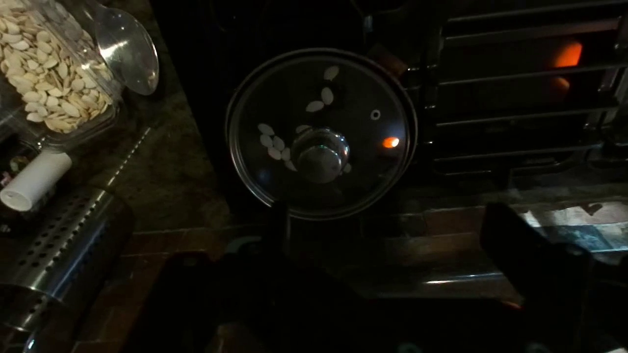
1. What distance separates the point at (94, 168) from the camera?
546 millimeters
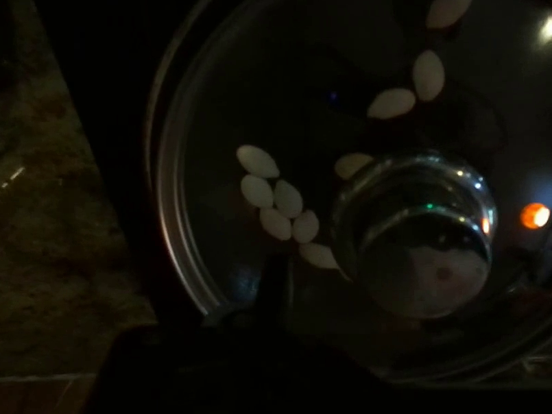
2. What distance separates the point at (30, 314) from the camera?
398 millimeters
